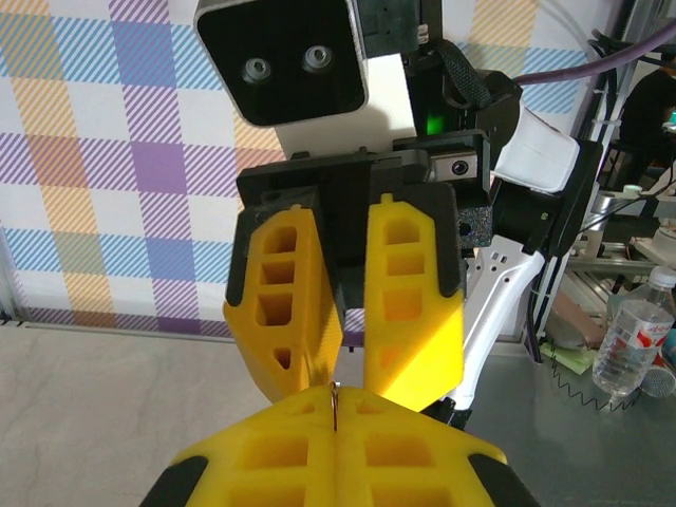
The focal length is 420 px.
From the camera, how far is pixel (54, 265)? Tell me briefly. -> Approximately 0.800m.
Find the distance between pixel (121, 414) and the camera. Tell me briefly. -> That's 0.604m.
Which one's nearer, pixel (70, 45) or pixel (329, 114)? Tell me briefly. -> The closer one is pixel (329, 114).
